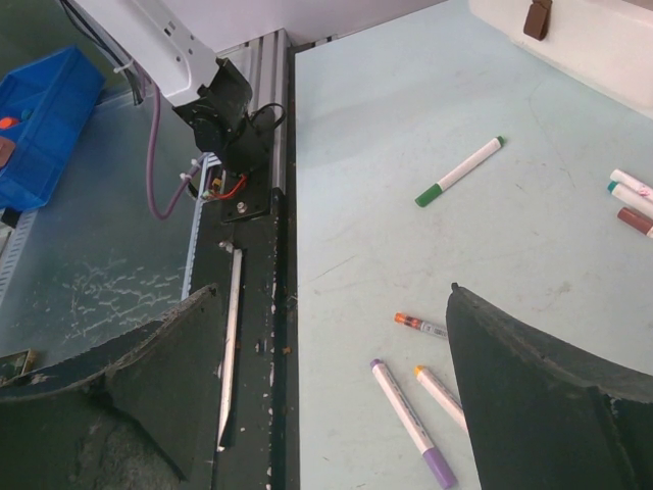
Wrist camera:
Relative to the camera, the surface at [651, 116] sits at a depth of forty-five centimetres.
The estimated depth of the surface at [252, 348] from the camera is forty-eight centimetres.
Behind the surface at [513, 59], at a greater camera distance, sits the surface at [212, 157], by eleven centimetres.
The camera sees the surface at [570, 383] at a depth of seven centimetres.
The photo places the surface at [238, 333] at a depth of fifty centimetres.
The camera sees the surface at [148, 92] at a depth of eighty-four centimetres.
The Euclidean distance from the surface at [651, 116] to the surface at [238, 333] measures fifty centimetres.
